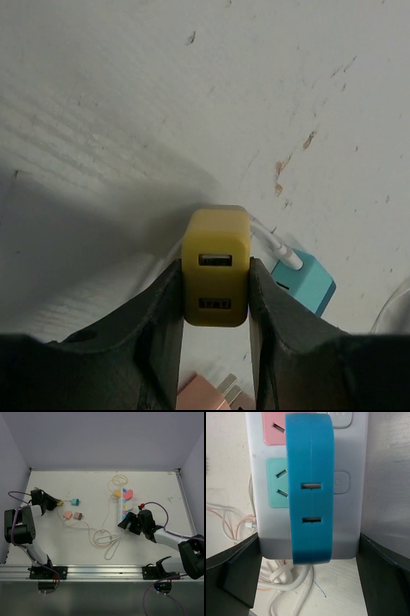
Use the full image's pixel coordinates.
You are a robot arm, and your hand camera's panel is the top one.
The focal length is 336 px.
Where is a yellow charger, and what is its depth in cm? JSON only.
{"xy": [214, 264], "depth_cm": 12.2}
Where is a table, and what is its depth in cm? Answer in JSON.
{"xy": [129, 101], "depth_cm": 13.4}
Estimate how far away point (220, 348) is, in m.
0.211
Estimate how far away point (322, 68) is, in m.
0.215
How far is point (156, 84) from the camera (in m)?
0.140
